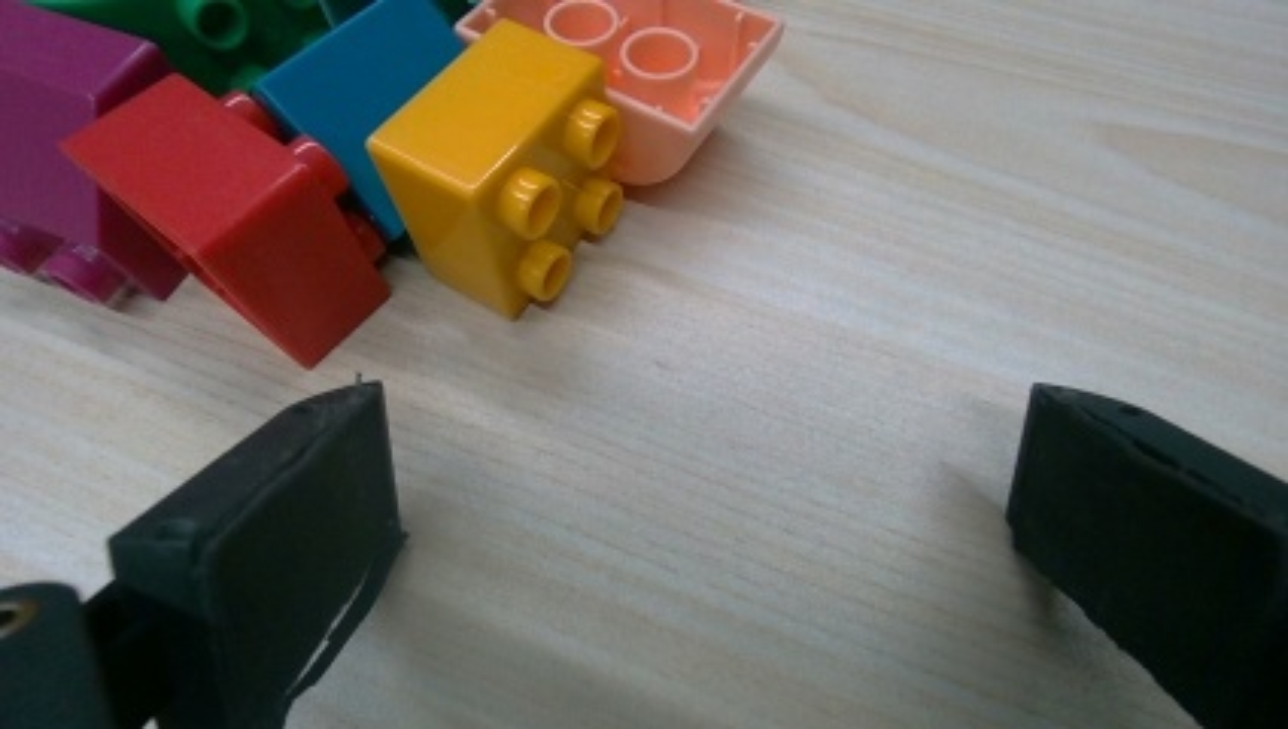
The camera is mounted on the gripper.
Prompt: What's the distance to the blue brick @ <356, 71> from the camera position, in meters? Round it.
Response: It's about 0.10 m away.

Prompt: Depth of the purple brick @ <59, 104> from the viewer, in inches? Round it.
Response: About 4 in from the camera.

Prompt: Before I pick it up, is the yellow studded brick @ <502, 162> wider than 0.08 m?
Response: No.

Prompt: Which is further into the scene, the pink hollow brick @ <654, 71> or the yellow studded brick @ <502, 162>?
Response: Farther: the pink hollow brick

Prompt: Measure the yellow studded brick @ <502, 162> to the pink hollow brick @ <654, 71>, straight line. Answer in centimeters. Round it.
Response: Just about 4 cm.

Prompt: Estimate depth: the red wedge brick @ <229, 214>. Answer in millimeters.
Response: Depth: 85 mm.

